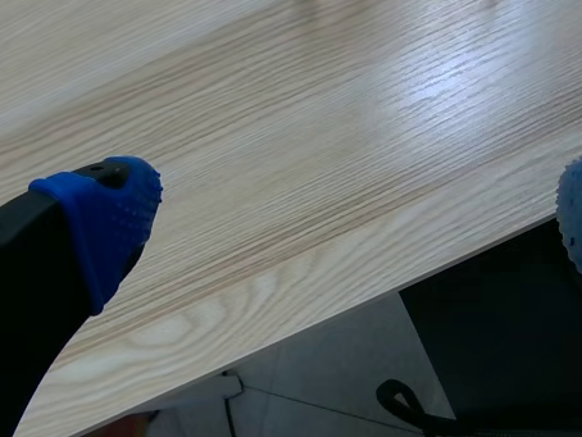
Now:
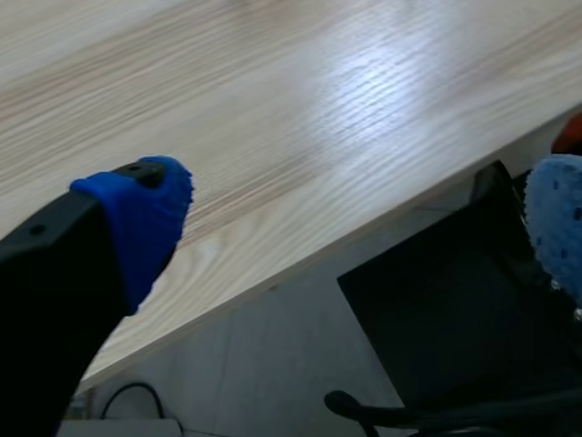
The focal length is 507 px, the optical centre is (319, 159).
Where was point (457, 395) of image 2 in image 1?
[509, 412]
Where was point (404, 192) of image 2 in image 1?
[466, 244]
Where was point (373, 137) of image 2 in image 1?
[437, 180]
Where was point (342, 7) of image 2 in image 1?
[414, 27]
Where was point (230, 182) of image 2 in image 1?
[288, 217]
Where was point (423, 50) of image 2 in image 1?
[499, 82]
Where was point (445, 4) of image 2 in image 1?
[528, 28]
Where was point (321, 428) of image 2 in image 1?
[373, 399]
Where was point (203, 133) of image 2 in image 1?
[263, 162]
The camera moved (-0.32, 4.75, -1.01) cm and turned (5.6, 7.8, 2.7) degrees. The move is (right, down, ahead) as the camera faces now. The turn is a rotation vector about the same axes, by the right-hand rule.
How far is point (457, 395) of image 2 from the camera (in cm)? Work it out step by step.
Same point in image 1: (509, 412)
Lens distortion: small
Corrected for the turn = (509, 412) rotated by (-5.6, -7.8, -2.7) degrees = (454, 457)
Disparity in y = 457 - 395 = 62 px
Pixels from centre = 457 - 159 = 298 px
Depth = (focal length · move down - pixels from centre · move ahead) / disparity = (507 · 4.75 - 298 · (-1.01)) / 62 = (2408.25 - (-300.98)) / 62 = 2709.23 / 62 = 43.7 cm
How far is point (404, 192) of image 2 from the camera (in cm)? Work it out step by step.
Same point in image 1: (466, 244)
Lens distortion: small
Corrected for the turn = (466, 244) rotated by (-5.6, -7.8, -2.7) degrees = (401, 287)
Disparity in y = 287 - 192 = 95 px
Pixels from centre = 287 - 159 = 128 px
Depth = (focal length · move down - pixels from centre · move ahead) / disparity = (507 · 4.75 - 128 · (-1.01)) / 95 = (2408.25 - (-129.28)) / 95 = 2537.53 / 95 = 26.7 cm
